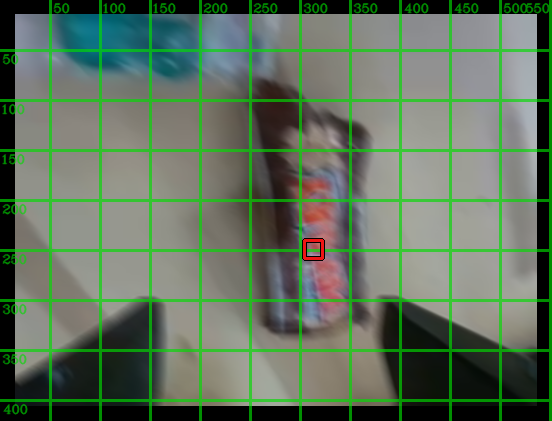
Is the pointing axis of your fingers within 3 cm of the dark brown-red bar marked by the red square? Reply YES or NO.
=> YES
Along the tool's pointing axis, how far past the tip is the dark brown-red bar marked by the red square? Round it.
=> Approx. 6 cm
